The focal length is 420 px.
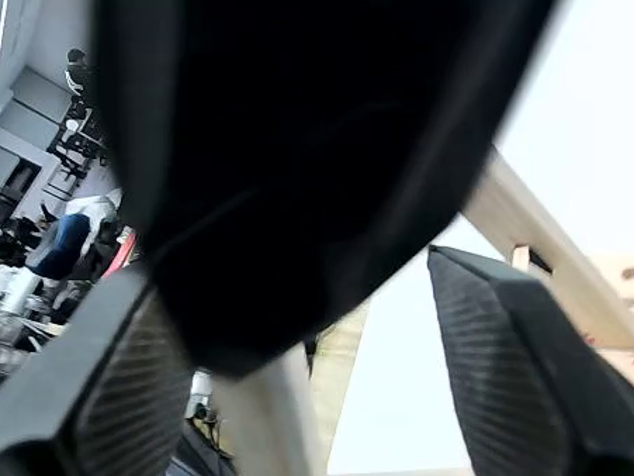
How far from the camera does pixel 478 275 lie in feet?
0.25

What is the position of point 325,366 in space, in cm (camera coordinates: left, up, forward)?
(-1.2, -17.5, 57.4)

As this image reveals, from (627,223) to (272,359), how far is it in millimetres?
405

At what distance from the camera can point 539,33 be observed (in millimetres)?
64

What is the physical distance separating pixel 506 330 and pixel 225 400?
59 mm

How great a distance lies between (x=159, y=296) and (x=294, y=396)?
0.04m

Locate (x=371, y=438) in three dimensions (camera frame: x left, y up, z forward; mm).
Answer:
(-61, -221, 462)

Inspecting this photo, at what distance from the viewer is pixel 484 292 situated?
73mm

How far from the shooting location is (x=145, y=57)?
0.212 feet

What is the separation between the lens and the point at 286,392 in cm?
9.2

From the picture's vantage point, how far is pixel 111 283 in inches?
2.87

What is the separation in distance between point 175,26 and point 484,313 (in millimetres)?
67

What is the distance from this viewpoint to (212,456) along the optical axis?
617mm

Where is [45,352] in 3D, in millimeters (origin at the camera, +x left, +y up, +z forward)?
(38, -16, 61)

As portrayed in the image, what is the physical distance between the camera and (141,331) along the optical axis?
6.6cm

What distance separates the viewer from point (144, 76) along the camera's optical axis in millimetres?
66
